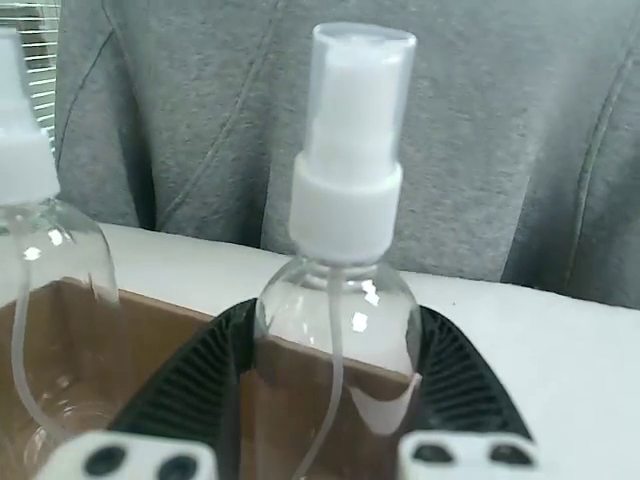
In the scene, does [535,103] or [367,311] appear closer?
[367,311]

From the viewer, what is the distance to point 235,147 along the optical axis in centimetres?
32.9

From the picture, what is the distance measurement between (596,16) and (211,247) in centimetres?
29.6

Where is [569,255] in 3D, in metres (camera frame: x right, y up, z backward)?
(0.189, -0.012, -0.354)

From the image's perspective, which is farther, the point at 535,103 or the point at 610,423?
the point at 535,103

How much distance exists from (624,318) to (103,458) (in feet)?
1.000

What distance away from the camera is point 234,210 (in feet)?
1.203

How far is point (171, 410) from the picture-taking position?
87 millimetres

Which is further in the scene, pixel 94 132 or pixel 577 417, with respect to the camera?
pixel 94 132

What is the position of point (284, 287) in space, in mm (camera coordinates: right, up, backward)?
(-11, -12, -115)

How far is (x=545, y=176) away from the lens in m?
0.332

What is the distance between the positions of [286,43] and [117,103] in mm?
157

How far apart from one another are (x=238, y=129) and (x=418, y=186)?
0.132 meters

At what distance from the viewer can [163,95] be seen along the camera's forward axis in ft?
1.058

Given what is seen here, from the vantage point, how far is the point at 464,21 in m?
0.255

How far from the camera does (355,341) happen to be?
109mm

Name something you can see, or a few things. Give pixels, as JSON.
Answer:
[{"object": "clear bottle", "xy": [340, 271]}]

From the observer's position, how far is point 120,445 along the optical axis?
0.243 ft
